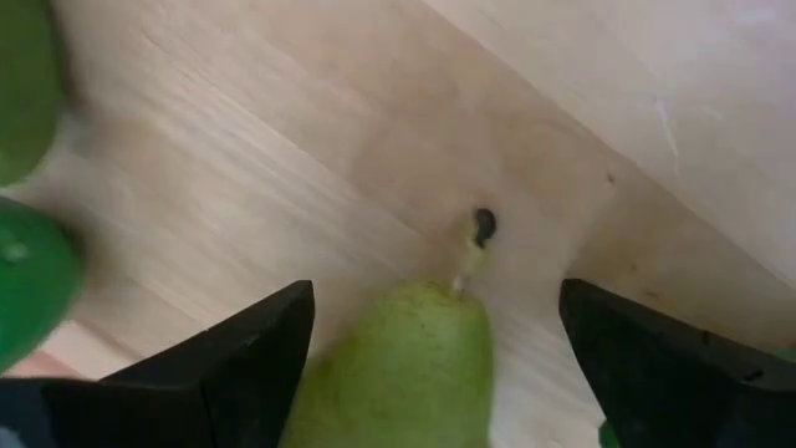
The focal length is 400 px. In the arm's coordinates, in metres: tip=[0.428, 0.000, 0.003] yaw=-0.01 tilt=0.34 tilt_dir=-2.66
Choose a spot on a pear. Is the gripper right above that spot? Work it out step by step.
Pear: at (398, 361)
Where the gripper would land: (438, 294)
Gap right in the picture ~ -0.003 m
Gap up in the picture ~ 0.003 m
Picture right, in the arm's axes = (cos(yaw), sin(yaw)) = (cos(-0.01), sin(-0.01)) = (1.000, -0.010)
Picture up, in the arm's axes = (-sin(yaw), cos(yaw)) = (0.010, 1.000)
Move = gap right * picture right + gap up * picture up = -0.003 * (1.000, -0.010) + 0.003 * (0.010, 1.000) = (-0.003, 0.003) m
Target = tip + move = (0.428, 0.000) + (-0.003, 0.003) = (0.425, 0.003) m
Distance to move = sqrt((-0.003)**2 + 0.003**2) = 0.004 m
Lined up (within 0.02 m)? 0.004 < 0.02, so yes
